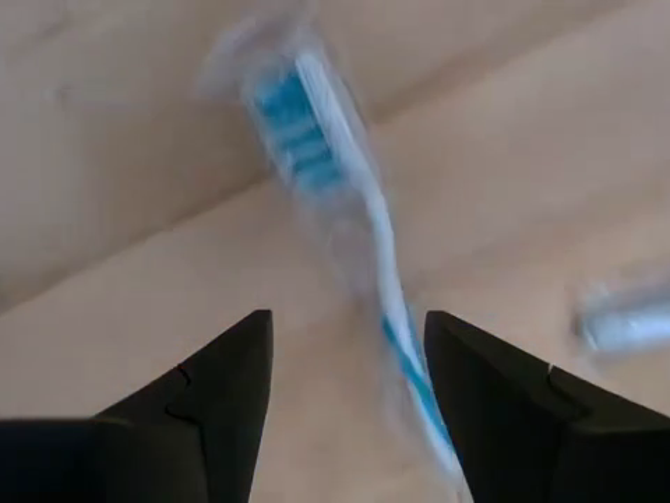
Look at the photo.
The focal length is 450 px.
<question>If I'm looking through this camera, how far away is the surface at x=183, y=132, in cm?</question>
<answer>10.9</answer>
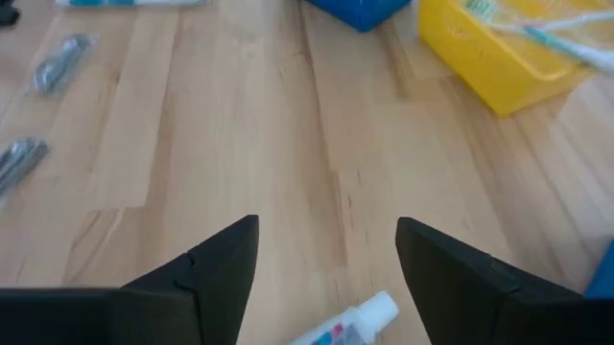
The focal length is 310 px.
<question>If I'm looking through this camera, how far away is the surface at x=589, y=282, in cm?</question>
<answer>19.5</answer>
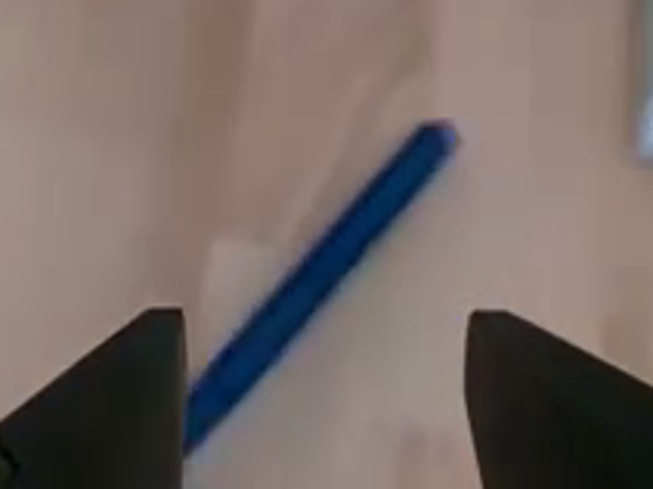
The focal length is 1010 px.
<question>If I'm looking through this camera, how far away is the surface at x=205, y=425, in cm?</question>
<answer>20.1</answer>
